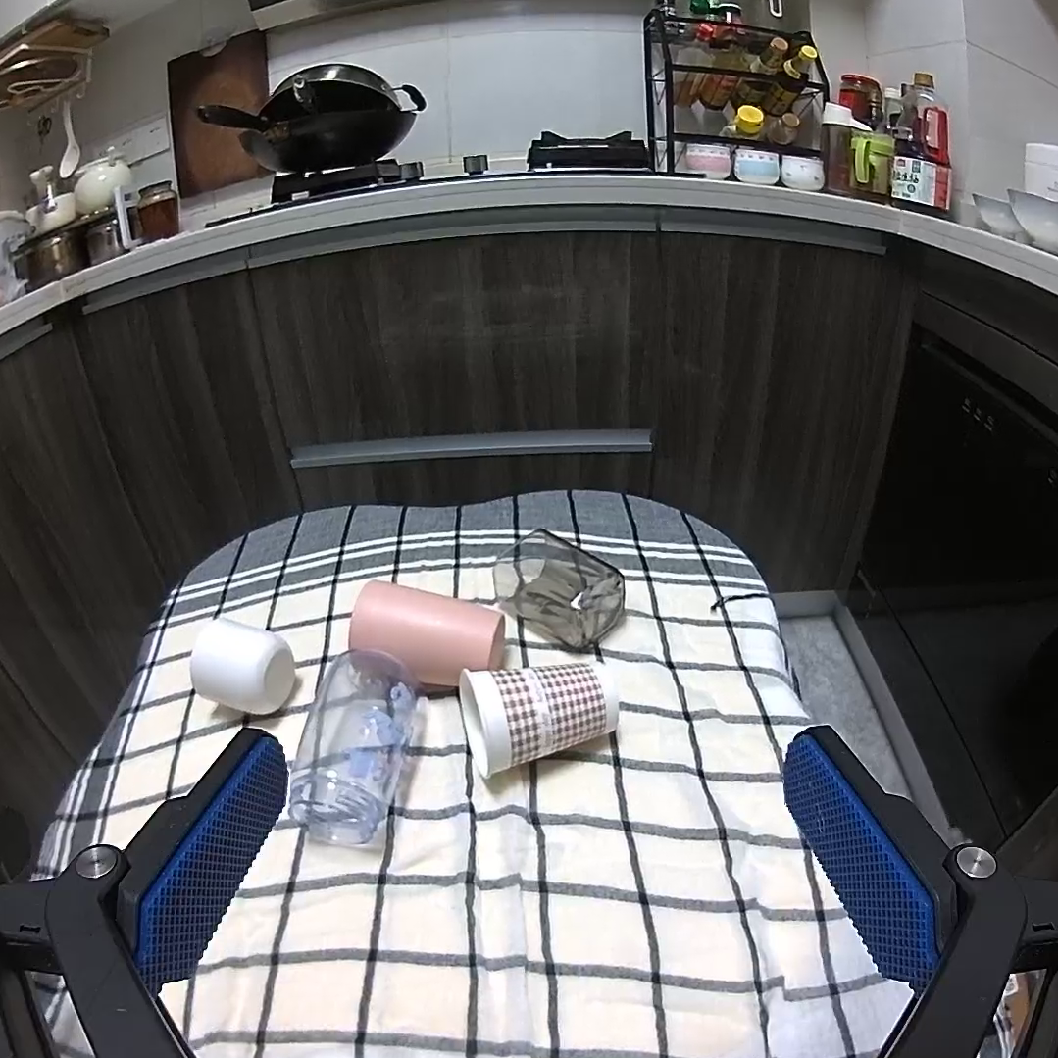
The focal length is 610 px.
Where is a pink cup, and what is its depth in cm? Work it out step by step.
Location: (435, 636)
Edge pixels: (351, 620), (501, 657)
Size in pixels = sqrt((501 - 351)^2 + (657 - 620)^2) = 154 px
Physical size: about 11.3 cm
Distance = focal length * physical size / size in pixels = 610 * 11.3 / 154 = 44.8 cm
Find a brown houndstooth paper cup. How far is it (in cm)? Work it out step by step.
Location: (517, 716)
Edge pixels: (524, 668), (554, 751)
Size in pixels = sqrt((554 - 524)^2 + (751 - 668)^2) = 88 px
Physical size: about 5.7 cm
Distance = focal length * physical size / size in pixels = 610 * 5.7 / 88 = 39.5 cm
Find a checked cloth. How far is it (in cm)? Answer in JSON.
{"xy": [599, 950], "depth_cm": 28.6}
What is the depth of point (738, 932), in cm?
28.5
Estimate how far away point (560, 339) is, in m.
0.829
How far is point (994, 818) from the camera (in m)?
0.560
